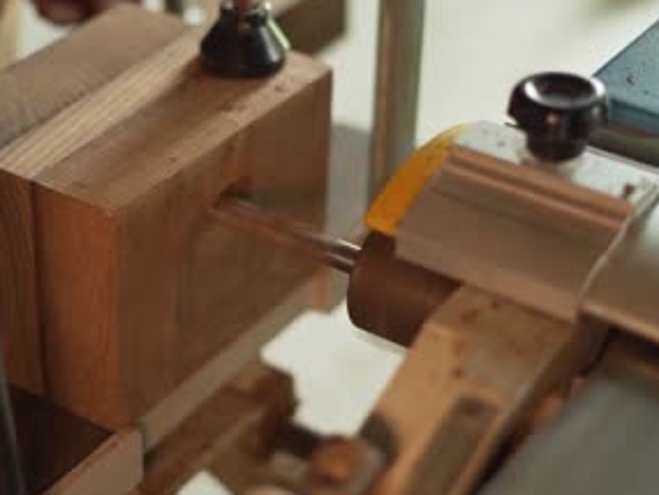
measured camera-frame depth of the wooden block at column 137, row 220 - 103.0 cm
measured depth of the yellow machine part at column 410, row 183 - 92.9 cm
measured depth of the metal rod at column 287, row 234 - 107.4 cm
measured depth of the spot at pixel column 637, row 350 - 88.1 cm
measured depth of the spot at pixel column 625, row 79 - 98.2 cm
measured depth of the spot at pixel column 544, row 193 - 88.0 cm
